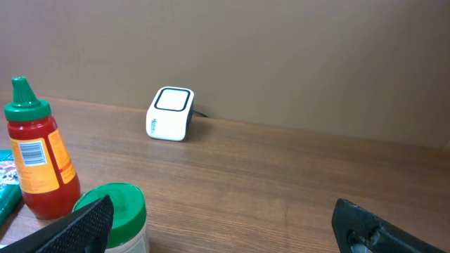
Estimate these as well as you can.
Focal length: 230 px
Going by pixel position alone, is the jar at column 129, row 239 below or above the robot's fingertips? Below.
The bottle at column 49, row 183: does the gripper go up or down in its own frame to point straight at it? Down.
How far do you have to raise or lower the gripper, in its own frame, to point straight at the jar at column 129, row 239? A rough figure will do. Down 11 centimetres.
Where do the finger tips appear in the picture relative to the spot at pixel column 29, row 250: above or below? Above.
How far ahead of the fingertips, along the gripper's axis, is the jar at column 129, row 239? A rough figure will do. 7 centimetres.
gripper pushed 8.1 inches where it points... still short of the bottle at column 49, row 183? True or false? False.
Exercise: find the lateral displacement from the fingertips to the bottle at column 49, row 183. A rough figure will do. Left 21 centimetres.
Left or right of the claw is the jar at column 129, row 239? Left.
